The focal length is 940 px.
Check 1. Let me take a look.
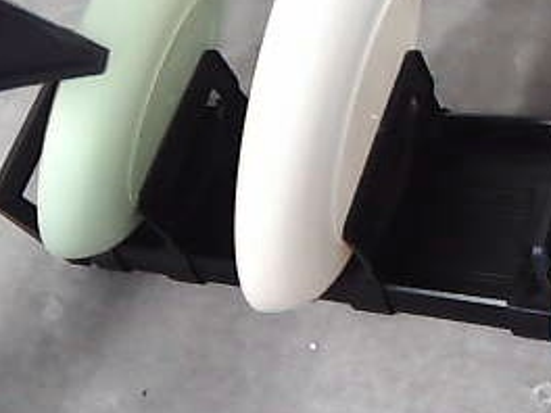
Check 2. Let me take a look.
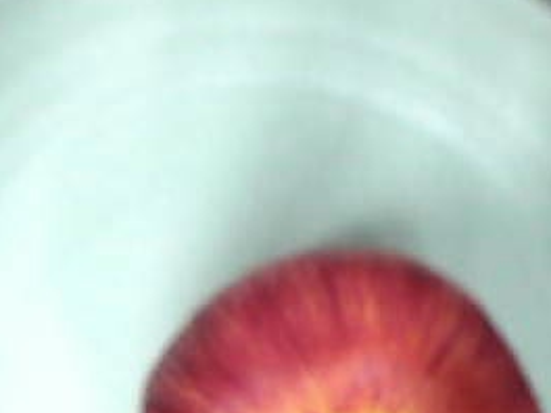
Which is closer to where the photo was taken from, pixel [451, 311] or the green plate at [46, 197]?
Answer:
Pixel [451, 311]
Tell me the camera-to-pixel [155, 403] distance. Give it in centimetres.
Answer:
14.7 cm
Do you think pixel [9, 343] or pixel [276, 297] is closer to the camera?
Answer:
Pixel [276, 297]
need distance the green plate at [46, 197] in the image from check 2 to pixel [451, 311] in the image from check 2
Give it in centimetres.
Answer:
10.5 cm
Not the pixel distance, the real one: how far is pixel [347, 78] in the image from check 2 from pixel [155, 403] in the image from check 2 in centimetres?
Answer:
9.6 cm
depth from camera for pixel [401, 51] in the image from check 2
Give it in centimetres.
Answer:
20.8 cm
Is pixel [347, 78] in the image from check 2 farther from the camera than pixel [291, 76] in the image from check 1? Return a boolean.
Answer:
False
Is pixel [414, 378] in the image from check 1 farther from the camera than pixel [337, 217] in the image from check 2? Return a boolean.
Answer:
True
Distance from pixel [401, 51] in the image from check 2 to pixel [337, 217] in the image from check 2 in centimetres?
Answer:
3.9 cm
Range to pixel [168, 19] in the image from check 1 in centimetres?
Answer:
47.3 cm
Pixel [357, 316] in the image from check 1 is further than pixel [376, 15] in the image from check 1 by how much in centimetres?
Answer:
10.7 cm
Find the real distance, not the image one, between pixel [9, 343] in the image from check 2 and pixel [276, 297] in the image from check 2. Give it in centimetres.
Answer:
8.9 cm
